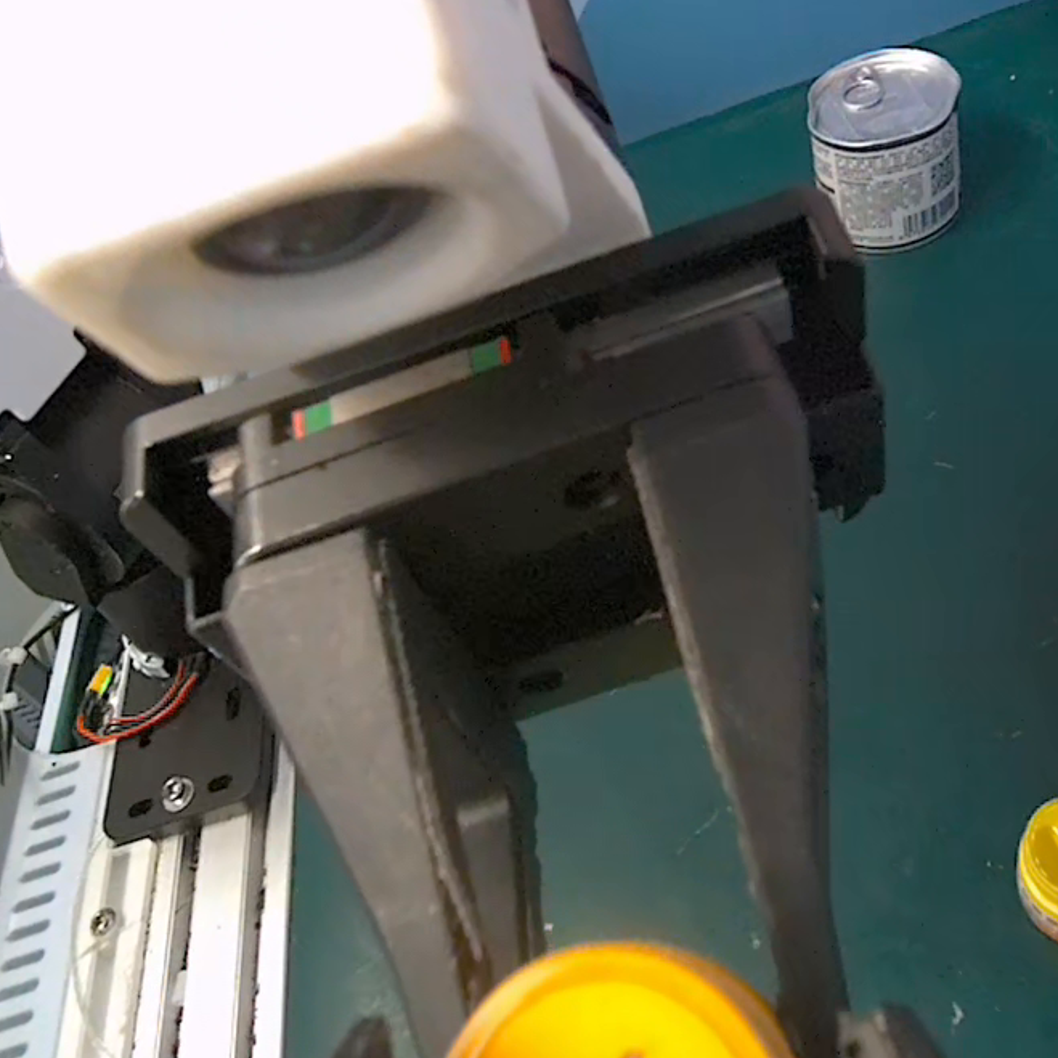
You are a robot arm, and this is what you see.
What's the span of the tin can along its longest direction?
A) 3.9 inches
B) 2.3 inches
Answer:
A
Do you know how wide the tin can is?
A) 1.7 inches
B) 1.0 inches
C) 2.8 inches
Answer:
C
